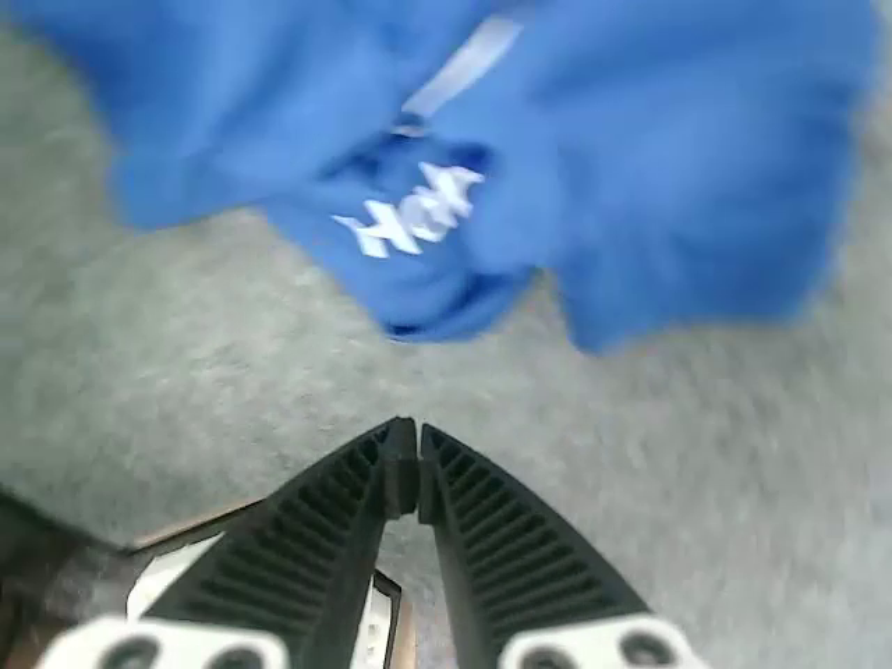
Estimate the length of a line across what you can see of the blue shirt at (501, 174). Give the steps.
True span ≈ 24.5 cm
Opposite edges: (114, 174), (850, 174)
Span in pixels = 850 - 114 = 736 px
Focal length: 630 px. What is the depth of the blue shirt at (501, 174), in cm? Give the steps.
Depth = focal length × true span / span in pixels = 630 × 24.5 / 736 = 21.0 cm
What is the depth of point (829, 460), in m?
0.256
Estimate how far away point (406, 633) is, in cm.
26.7
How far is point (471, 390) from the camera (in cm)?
24.0
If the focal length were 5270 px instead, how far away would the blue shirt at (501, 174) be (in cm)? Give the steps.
Depth = focal length × true span / span in pixels = 5270 × 24.5 / 736 = 175.4 cm
